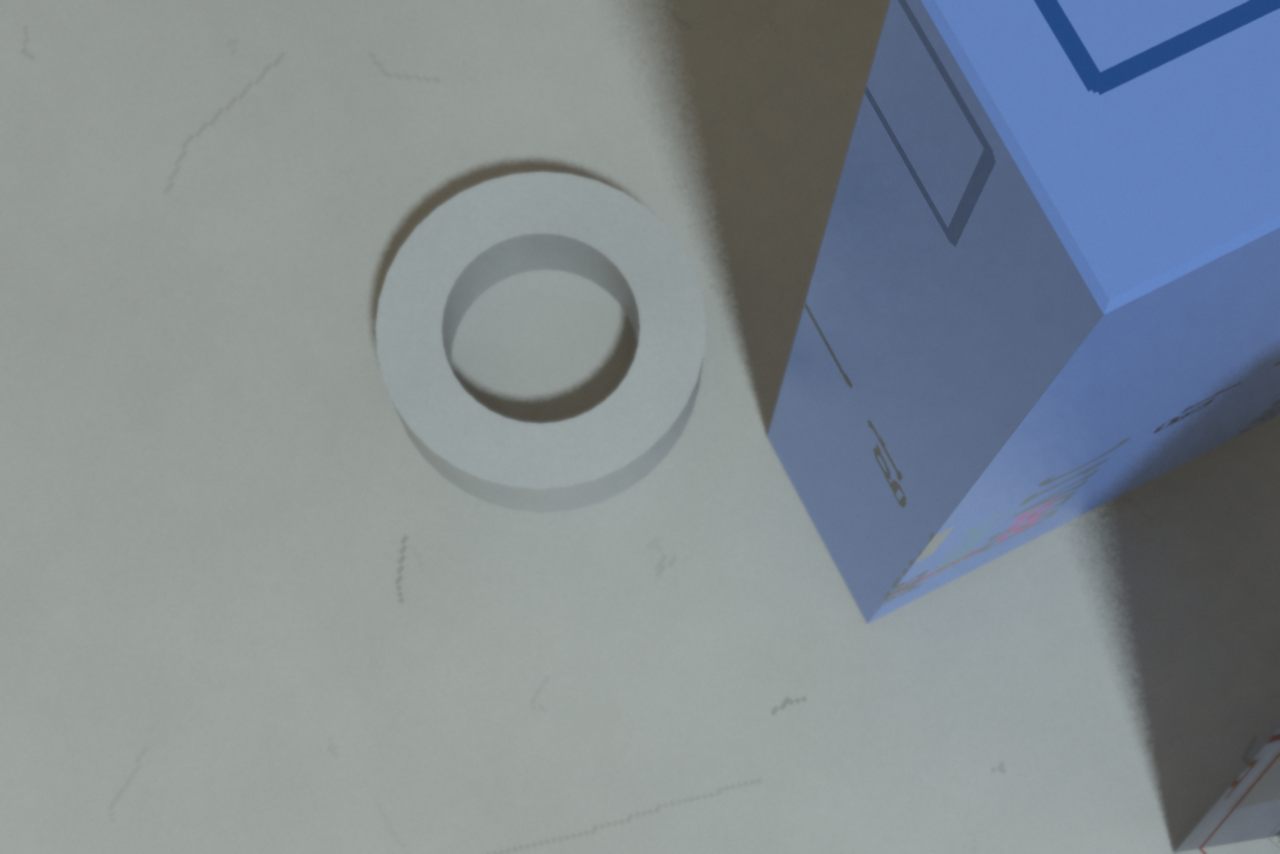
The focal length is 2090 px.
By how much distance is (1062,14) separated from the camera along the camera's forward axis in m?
0.181

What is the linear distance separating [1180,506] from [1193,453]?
0.038ft

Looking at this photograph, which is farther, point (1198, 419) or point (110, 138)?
point (110, 138)

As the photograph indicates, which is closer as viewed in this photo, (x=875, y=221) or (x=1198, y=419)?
(x=875, y=221)

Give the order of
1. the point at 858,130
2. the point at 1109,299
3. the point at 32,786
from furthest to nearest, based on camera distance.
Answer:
the point at 32,786 → the point at 858,130 → the point at 1109,299

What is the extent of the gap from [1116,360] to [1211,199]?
2.9 cm

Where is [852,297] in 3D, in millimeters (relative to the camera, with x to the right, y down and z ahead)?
(26, -16, 253)

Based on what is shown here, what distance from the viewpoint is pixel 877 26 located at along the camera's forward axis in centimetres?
37.2

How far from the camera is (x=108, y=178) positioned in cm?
36.4

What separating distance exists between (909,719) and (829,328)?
0.095 meters

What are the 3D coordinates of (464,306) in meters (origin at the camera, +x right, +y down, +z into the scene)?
(-0.030, -0.020, 0.355)

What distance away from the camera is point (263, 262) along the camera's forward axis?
0.360 m

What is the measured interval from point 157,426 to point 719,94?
0.370ft

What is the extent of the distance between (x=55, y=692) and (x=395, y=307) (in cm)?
8.4

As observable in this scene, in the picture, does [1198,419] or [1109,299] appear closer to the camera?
[1109,299]

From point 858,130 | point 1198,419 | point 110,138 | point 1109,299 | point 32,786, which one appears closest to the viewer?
point 1109,299

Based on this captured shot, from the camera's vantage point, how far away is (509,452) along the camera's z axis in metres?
0.333

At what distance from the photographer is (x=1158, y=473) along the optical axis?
347 mm

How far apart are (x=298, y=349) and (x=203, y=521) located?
0.109 ft

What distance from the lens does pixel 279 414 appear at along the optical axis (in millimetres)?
354

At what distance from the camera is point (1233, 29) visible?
0.180m

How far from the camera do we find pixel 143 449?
0.352m

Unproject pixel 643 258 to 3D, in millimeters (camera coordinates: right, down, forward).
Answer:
(1, -27, 341)
